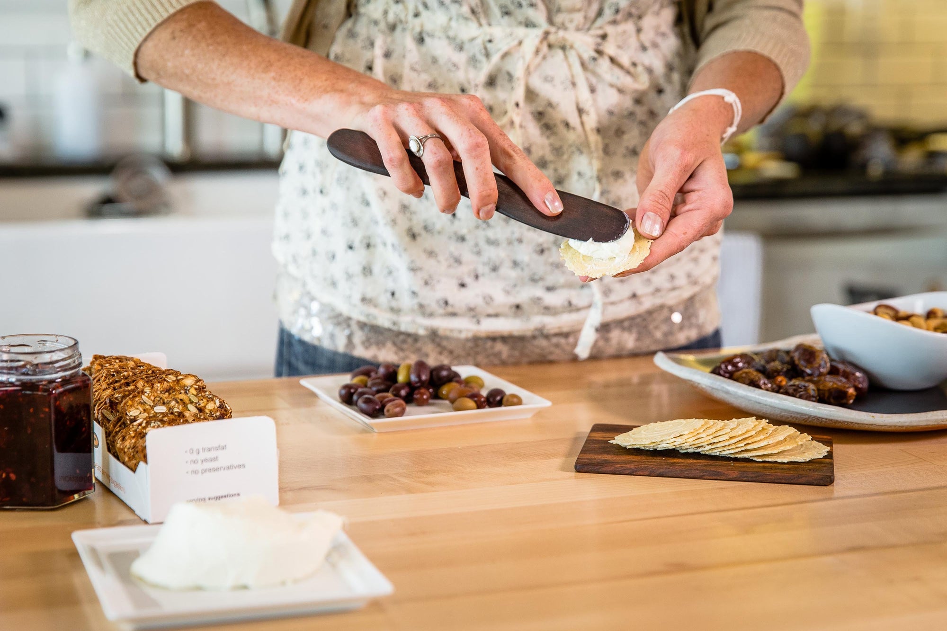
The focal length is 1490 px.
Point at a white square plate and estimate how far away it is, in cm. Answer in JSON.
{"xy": [211, 604], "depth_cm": 72.5}
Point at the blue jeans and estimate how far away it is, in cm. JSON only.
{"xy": [340, 361], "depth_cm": 123.8}
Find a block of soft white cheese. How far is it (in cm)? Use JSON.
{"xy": [236, 546], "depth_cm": 73.6}
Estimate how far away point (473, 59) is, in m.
1.208
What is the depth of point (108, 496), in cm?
88.6
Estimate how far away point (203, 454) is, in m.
0.845
